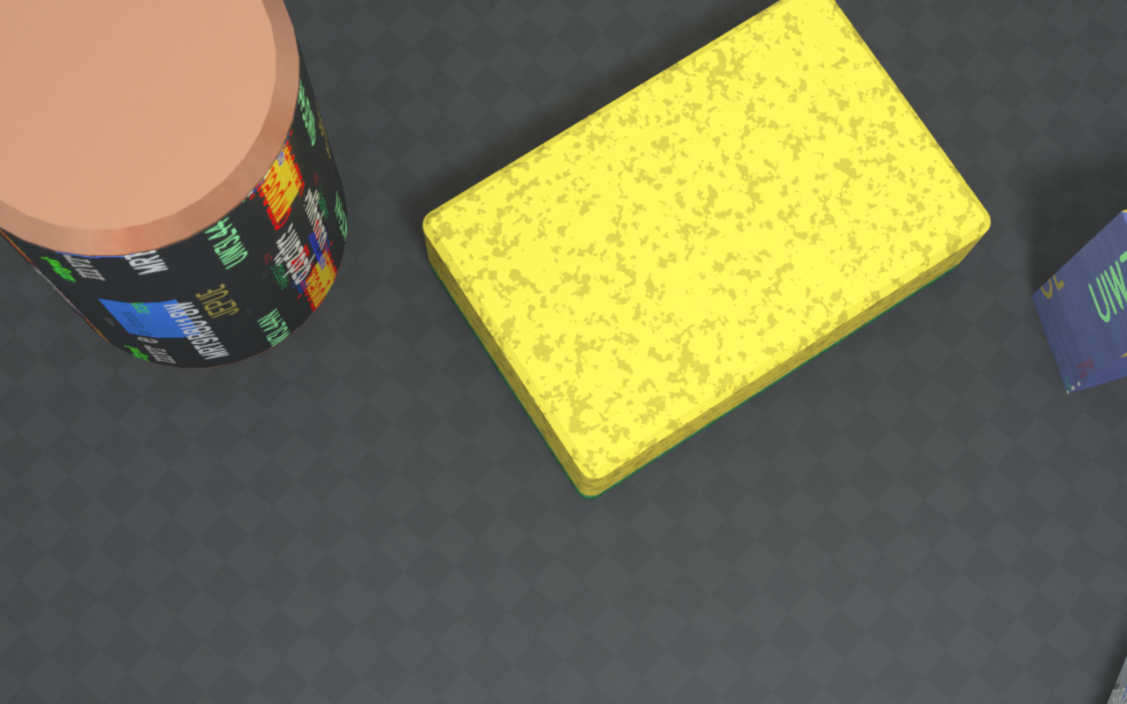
<question>Which sits closer to the camera, the spot at x=492, y=250 or the can at x=169, y=172, in this frame?</question>
<answer>The can at x=169, y=172.</answer>
<question>Quick one: depth of the spot at x=1049, y=319 (metres)?</question>
<answer>~0.458 metres.</answer>
<question>What is the distance between the camera and the spot at x=264, y=214 (metres)?</question>
<answer>~0.374 metres.</answer>
<question>Between the sponge at x=702, y=239 and the can at x=169, y=172, how far is it (metres)?</question>
<answer>~0.133 metres.</answer>
<question>what depth is the sponge at x=702, y=239 at
[metres]</question>
<answer>~0.430 metres.</answer>
<question>How far is the spot at x=387, y=675 from me, looking through this camera (metres)?</question>
<answer>~0.442 metres.</answer>
<question>Say how far the spot at x=1049, y=319 is from the spot at x=787, y=240. [metres]</question>
<answer>~0.076 metres.</answer>
